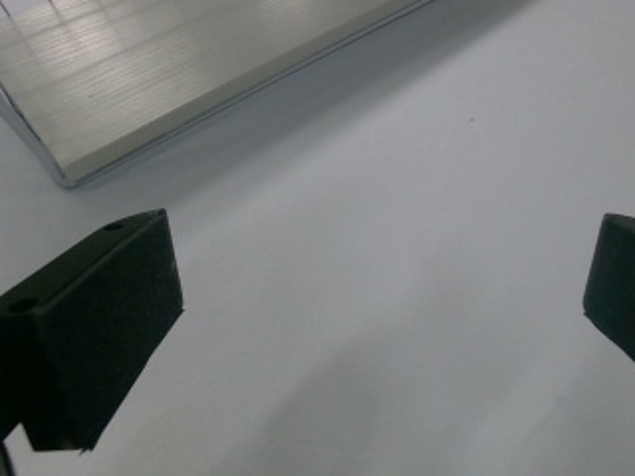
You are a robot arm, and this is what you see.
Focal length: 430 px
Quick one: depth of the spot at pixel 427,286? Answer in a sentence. The spot at pixel 427,286 sits 6.6 in from the camera.
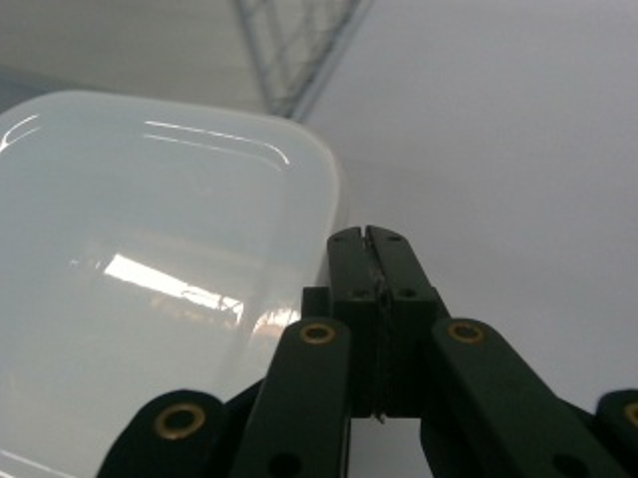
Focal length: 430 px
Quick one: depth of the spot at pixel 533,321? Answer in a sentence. The spot at pixel 533,321 sits 5.9 in from the camera.
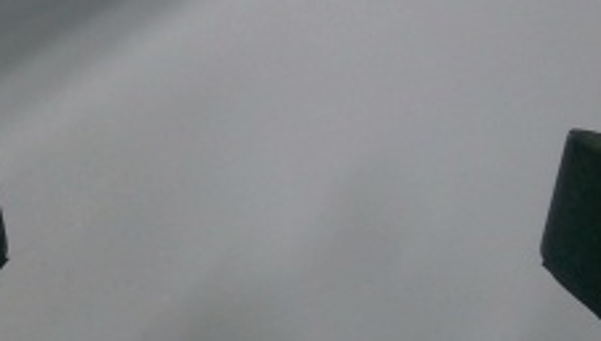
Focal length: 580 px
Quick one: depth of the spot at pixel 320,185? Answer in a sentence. The spot at pixel 320,185 sits 6.7 in from the camera.
